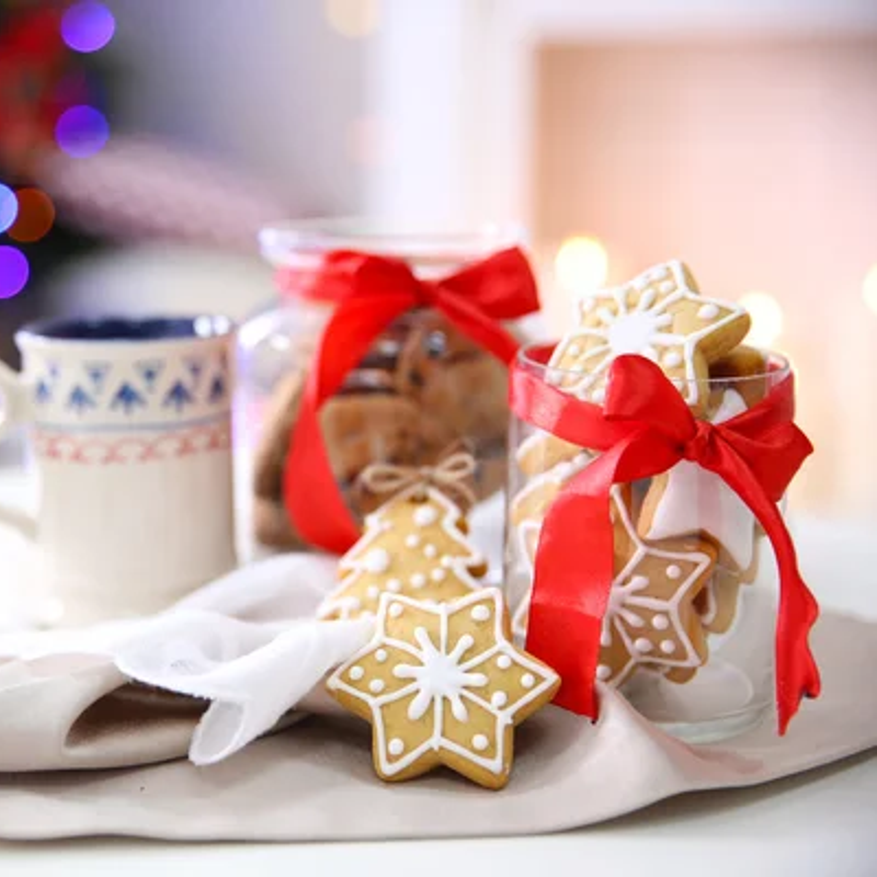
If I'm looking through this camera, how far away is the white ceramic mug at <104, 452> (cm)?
79.7cm.
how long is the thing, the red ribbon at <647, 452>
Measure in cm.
12.6cm.
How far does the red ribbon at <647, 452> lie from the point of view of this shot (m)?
0.669m.
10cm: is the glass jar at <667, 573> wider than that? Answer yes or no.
No.
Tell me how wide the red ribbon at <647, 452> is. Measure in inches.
3.4in.
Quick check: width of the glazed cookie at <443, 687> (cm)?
6.8cm.
